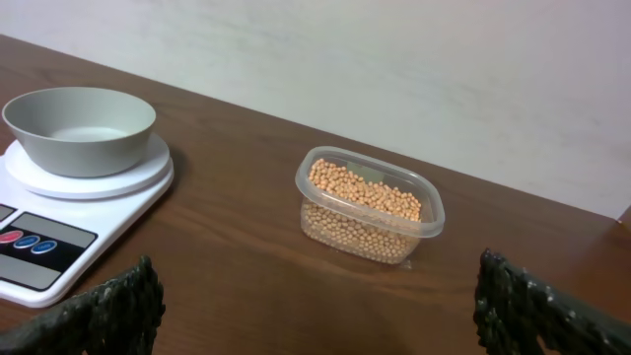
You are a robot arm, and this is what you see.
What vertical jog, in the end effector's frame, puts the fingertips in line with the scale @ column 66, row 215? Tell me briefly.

Move the gripper 3.0 inches down.

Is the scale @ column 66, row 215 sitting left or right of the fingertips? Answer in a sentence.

From the hand's current position, the scale is to the left.

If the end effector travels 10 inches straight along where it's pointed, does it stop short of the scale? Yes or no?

No

